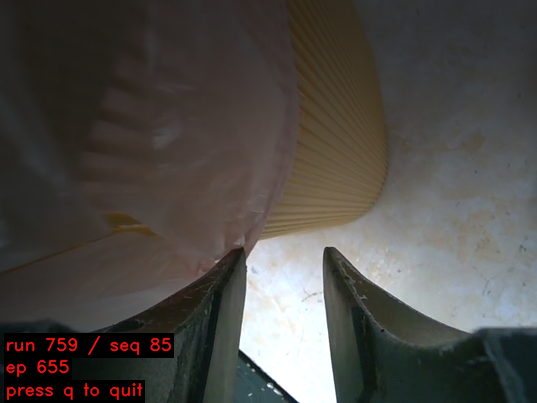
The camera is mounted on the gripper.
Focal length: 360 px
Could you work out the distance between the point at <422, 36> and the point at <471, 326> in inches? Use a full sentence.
The estimated distance from the point at <471, 326> to the point at <422, 36> is 9.6 in.
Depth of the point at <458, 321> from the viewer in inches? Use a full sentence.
The estimated depth of the point at <458, 321> from the camera is 10.9 in.
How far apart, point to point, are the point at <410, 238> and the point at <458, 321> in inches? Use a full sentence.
The distance of the point at <410, 238> from the point at <458, 321> is about 2.9 in.
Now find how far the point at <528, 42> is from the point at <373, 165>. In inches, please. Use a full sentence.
Between the point at <373, 165> and the point at <528, 42>, the distance is 6.0 in.
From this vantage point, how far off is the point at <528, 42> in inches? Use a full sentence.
The scene depth at the point at <528, 42> is 10.4 in.
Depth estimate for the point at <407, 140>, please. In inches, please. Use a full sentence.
In this image, the depth of the point at <407, 140> is roughly 12.0 in.
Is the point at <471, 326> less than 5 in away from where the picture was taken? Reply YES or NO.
NO
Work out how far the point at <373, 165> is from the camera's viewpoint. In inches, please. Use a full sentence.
From the lens, the point at <373, 165> is about 10.8 in away.
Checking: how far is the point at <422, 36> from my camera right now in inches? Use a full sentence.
The depth of the point at <422, 36> is 12.0 in.
